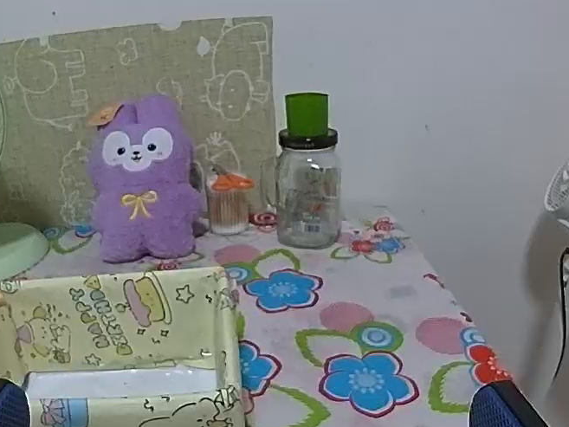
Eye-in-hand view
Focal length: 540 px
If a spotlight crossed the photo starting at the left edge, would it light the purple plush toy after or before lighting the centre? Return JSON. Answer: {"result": "before"}
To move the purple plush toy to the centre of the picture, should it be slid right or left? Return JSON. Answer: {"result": "right"}
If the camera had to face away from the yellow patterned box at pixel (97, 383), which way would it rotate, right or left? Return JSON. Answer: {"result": "right"}
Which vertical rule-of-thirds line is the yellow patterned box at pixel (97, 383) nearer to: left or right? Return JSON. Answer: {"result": "left"}
